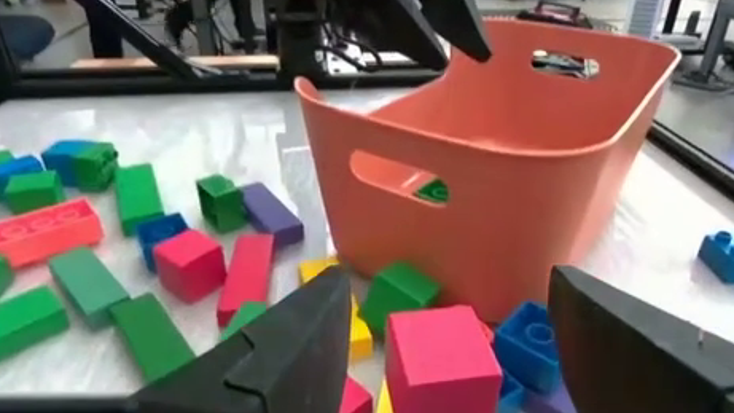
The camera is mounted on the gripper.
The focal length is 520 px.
**depth check: the pink square brick seen at [441, 362] vs the spot at pixel [645, 53], which is farther**
The spot at pixel [645, 53]

**Which one is deeper in the image, the spot at pixel [421, 166] or the spot at pixel [86, 69]?**
The spot at pixel [86, 69]

**Looking at this photo, what's the depth of the spot at pixel [104, 294] in centimeters?**
30.6 cm

